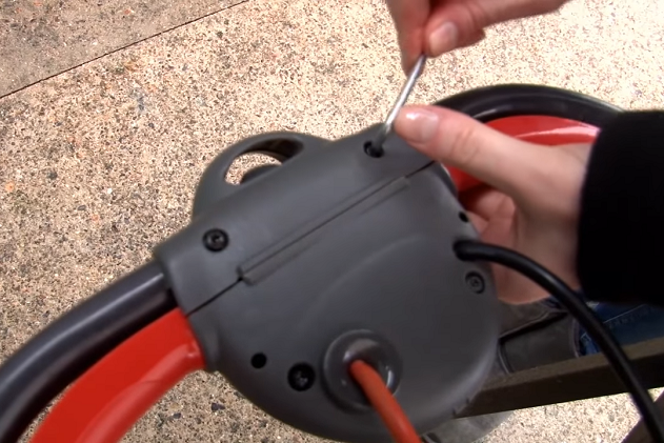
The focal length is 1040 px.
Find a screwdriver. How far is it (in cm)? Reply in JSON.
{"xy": [396, 108], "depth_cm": 48.0}
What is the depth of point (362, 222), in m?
0.455
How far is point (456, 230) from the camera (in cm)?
46.9
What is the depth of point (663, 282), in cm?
45.0
